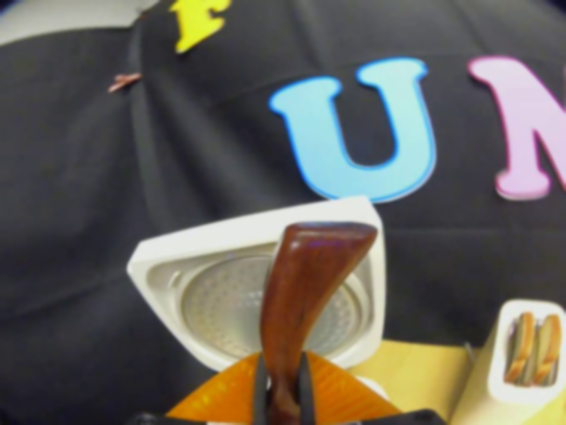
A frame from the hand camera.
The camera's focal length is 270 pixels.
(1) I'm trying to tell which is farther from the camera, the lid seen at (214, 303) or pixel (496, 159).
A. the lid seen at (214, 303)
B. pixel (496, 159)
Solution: B. pixel (496, 159)
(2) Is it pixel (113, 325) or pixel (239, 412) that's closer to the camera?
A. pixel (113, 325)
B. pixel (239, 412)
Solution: B. pixel (239, 412)
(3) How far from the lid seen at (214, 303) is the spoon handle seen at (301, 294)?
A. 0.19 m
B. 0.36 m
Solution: A. 0.19 m
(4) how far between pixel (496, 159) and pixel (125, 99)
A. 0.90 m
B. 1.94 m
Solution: A. 0.90 m
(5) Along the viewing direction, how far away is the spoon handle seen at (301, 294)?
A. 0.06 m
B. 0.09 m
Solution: B. 0.09 m
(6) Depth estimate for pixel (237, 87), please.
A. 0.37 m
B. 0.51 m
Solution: B. 0.51 m
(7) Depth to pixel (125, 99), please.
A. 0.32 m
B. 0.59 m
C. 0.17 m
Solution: B. 0.59 m
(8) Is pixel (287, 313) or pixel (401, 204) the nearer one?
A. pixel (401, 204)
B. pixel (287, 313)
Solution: B. pixel (287, 313)
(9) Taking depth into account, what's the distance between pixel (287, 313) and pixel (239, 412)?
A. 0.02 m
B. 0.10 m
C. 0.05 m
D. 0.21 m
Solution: C. 0.05 m
